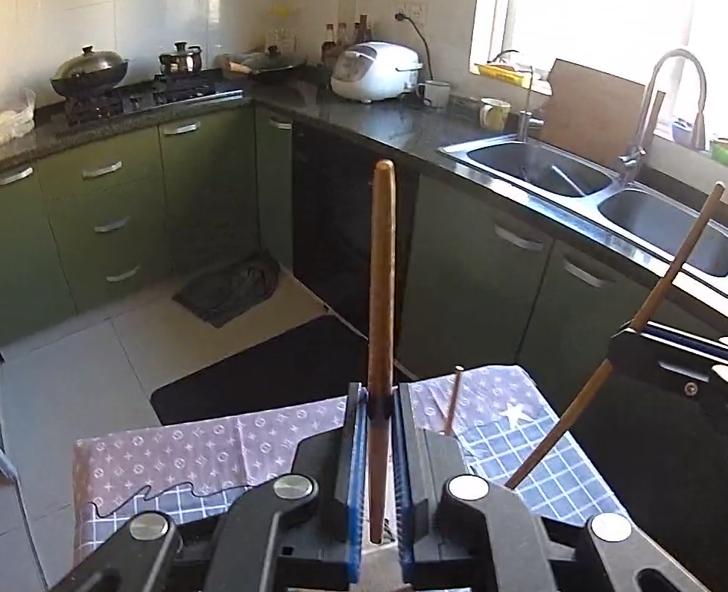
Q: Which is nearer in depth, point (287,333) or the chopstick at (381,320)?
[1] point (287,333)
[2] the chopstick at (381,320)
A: 2
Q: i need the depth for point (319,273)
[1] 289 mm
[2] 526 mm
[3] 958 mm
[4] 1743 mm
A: 4
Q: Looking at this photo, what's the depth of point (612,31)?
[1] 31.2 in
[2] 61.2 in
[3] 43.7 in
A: 3
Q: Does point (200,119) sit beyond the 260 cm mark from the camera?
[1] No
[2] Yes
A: 1
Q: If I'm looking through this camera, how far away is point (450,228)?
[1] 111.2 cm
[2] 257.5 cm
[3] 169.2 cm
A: 1
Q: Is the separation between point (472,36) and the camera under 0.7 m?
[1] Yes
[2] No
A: 2
